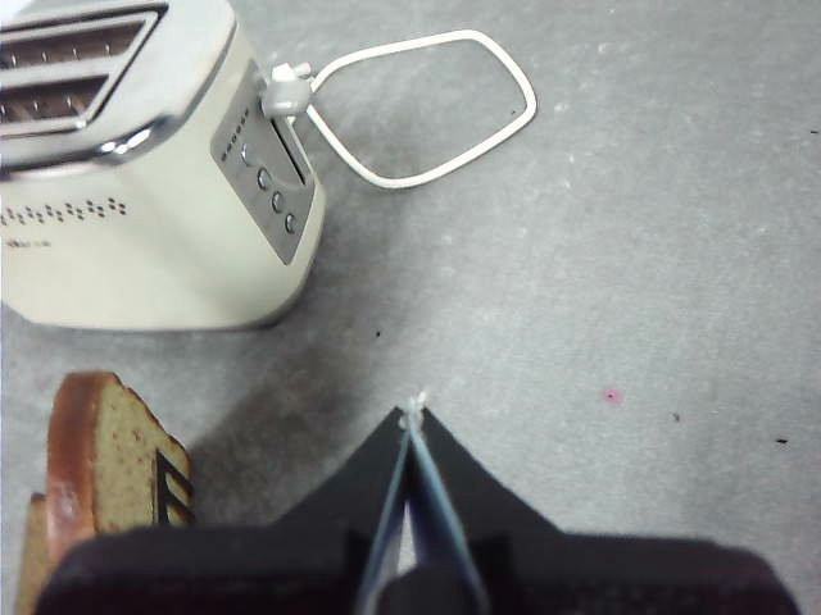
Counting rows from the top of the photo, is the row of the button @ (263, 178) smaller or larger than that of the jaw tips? Smaller.
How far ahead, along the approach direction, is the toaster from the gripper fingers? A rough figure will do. 201mm.
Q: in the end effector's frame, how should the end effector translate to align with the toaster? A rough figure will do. Left 140mm and up 7mm.
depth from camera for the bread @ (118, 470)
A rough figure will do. 270mm.
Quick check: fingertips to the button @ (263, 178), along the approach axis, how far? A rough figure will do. 261mm.
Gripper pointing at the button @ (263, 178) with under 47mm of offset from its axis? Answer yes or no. No.
